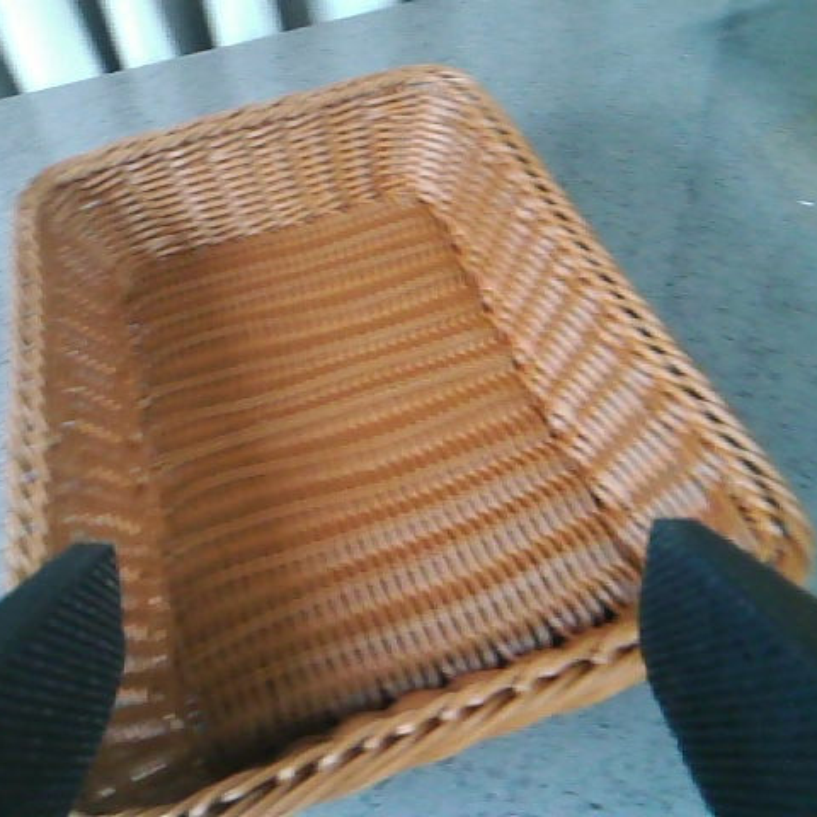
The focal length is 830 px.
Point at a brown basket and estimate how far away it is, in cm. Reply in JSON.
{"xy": [373, 417], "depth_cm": 36.6}
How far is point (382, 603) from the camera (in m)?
0.307
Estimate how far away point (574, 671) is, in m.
0.232
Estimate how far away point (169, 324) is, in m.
0.418
